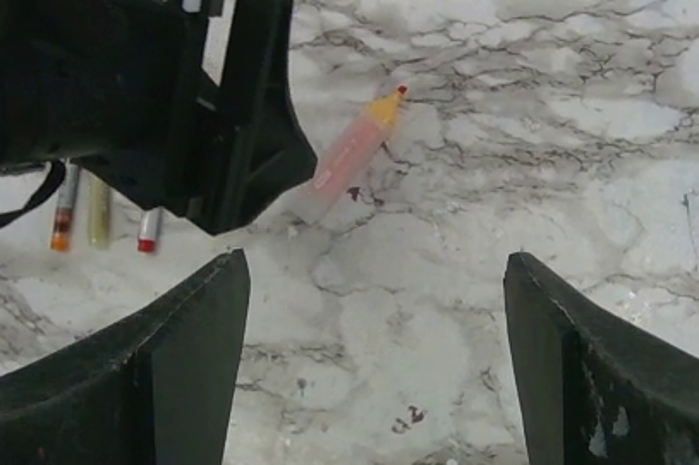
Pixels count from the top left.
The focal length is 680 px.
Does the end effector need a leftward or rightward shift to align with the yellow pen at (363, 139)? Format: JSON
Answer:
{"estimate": "left"}
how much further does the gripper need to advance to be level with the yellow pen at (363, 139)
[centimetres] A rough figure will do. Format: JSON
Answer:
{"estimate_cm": 21}
